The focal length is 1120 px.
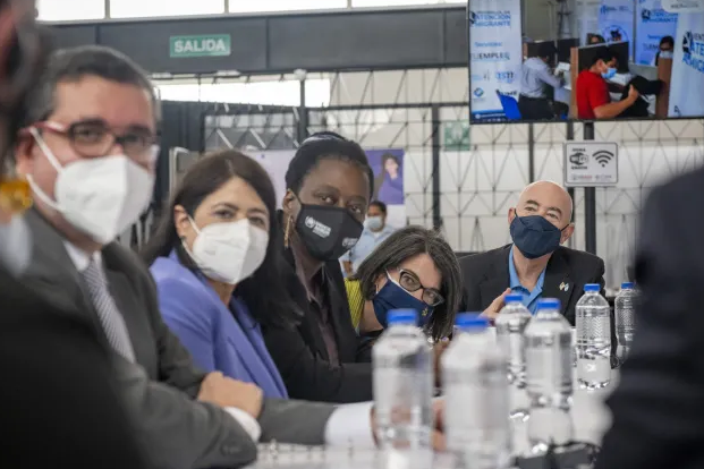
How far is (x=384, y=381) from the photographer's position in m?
1.91

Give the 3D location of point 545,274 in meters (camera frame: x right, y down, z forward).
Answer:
(0.88, 0.18, 5.12)

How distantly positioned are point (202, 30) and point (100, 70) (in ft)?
36.0

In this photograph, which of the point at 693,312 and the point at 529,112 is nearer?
the point at 693,312

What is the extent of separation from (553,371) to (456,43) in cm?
1029

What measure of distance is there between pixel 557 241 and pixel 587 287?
22.3 inches

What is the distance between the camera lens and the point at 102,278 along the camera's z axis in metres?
2.08

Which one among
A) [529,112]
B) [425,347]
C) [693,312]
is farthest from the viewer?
[529,112]

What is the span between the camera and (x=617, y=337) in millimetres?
5649

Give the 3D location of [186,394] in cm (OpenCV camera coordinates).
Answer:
(-32, 31, 218)

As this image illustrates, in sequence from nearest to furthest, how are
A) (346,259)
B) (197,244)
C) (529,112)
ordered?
(197,244) → (529,112) → (346,259)

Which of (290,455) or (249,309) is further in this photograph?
(249,309)

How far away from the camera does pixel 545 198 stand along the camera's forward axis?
17.5 ft

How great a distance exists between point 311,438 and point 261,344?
55cm

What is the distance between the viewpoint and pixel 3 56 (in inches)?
29.7

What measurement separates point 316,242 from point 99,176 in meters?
1.43

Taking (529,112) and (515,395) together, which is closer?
(515,395)

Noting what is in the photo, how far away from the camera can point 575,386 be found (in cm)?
364

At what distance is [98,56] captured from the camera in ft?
6.76

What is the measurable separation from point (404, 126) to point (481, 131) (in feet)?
2.98

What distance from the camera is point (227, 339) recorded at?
2611 millimetres

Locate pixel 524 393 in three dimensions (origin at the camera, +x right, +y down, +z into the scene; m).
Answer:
(0.44, 0.40, 2.85)

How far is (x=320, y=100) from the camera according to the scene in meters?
12.7
